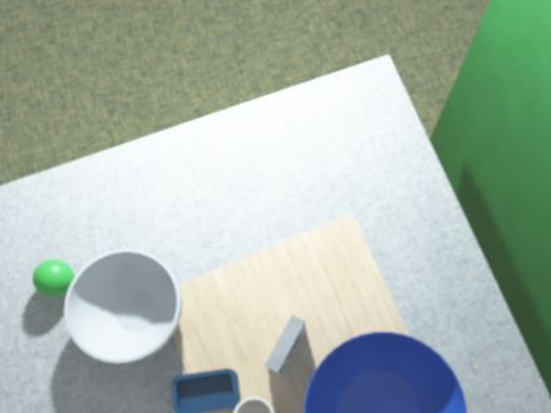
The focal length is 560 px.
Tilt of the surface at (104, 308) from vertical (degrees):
56°
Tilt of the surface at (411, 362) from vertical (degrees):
42°
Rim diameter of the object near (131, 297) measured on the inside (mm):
150 millimeters
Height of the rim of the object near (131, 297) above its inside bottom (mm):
66 millimeters
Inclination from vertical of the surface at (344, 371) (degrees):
48°
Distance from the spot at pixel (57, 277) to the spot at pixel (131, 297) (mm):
105 millimeters
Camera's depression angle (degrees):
70°
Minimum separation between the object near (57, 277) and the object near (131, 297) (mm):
25 millimeters
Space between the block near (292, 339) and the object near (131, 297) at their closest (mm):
133 millimeters
